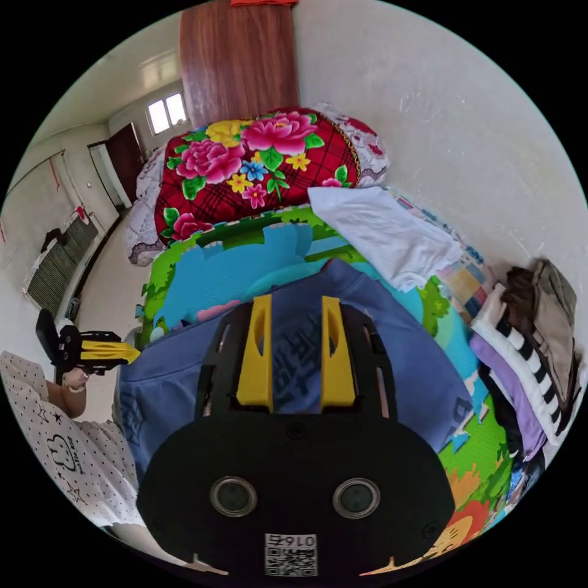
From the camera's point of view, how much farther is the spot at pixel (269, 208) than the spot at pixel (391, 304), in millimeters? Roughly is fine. 202 mm
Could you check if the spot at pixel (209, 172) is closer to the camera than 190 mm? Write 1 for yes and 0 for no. 0
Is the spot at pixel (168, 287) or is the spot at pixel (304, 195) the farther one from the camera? the spot at pixel (304, 195)
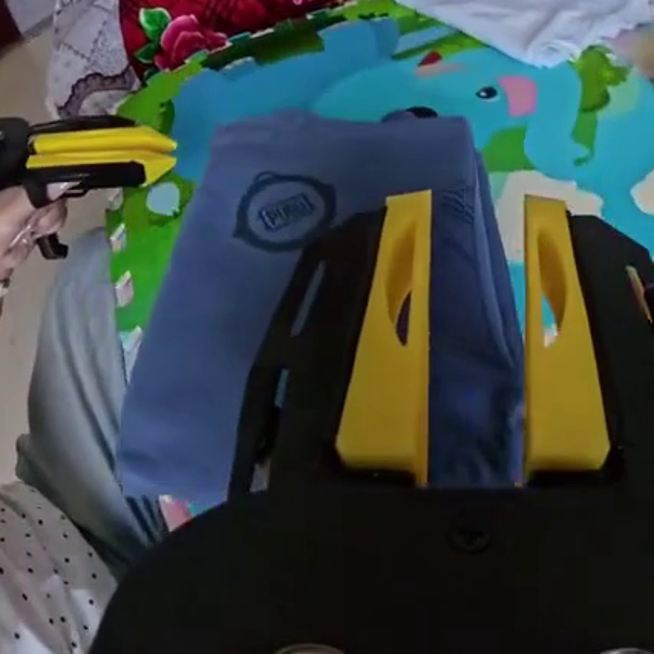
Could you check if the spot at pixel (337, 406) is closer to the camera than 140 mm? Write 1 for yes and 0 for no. 1
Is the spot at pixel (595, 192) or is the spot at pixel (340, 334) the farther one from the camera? the spot at pixel (595, 192)
